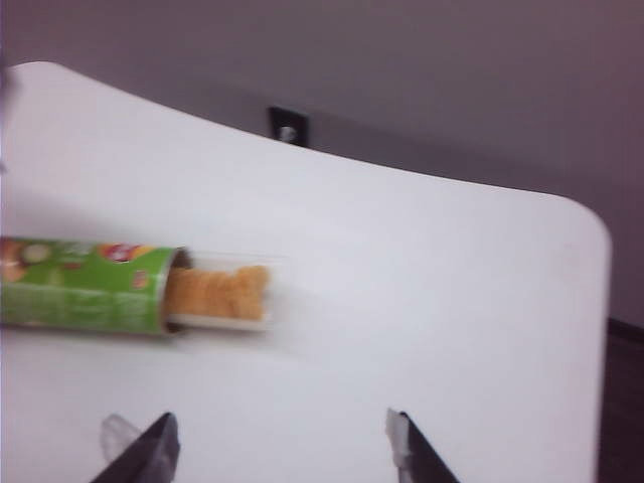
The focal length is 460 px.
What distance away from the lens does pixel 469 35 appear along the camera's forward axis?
69.2 centimetres

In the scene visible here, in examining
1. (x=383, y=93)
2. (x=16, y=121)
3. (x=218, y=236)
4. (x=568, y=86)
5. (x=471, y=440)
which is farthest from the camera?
(x=383, y=93)

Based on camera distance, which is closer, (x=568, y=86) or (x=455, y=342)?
(x=455, y=342)

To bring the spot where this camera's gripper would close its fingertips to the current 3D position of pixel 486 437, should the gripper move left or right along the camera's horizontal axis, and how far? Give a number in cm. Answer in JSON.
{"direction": "right", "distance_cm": 12.6}

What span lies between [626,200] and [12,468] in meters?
0.94

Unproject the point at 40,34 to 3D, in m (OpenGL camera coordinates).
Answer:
(-0.691, 0.494, -1.101)

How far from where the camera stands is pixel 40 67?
0.59m

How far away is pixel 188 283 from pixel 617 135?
0.71m

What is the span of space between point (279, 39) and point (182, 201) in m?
0.49

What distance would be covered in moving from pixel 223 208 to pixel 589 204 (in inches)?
28.40

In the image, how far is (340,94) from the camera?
2.886 feet

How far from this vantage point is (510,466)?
0.33m

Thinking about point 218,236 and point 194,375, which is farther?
point 218,236

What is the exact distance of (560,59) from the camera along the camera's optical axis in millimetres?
669

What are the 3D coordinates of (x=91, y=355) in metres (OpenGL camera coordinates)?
(-0.191, -0.093, -0.370)

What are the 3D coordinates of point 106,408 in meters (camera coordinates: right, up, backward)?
(-0.167, -0.127, -0.347)

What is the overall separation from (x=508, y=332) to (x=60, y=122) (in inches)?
20.82

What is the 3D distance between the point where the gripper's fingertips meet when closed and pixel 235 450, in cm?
26.8

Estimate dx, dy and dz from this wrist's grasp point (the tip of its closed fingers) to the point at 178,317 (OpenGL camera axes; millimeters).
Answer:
(-106, -23, -258)

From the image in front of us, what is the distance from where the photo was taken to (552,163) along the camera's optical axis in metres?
0.82

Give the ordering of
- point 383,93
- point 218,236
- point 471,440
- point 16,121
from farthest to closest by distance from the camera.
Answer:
point 383,93, point 16,121, point 218,236, point 471,440

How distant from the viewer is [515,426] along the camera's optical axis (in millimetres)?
344

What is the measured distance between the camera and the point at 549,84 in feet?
2.31

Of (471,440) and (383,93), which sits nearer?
(471,440)

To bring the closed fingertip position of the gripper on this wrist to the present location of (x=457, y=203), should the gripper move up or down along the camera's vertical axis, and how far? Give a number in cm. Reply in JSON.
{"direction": "up", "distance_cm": 7.4}

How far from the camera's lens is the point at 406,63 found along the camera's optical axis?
30.42 inches

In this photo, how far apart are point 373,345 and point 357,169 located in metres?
0.20
